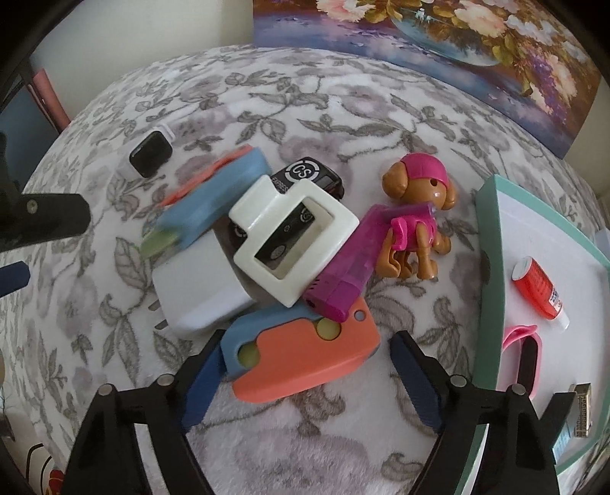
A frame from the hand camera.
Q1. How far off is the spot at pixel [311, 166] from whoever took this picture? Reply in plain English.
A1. From where the picture was taken, the spot at pixel [311, 166] is about 121 millimetres away.

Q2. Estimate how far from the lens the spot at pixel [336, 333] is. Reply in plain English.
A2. Along the camera's viewing axis, the spot at pixel [336, 333] is 97 millimetres out.

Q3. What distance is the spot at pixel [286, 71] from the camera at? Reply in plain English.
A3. From the lens, the spot at pixel [286, 71] is about 213 millimetres away.

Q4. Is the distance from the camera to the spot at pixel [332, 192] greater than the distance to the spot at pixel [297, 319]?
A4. yes

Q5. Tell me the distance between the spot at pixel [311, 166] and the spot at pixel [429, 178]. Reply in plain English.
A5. The distance of the spot at pixel [311, 166] from the spot at pixel [429, 178] is about 66 millimetres.

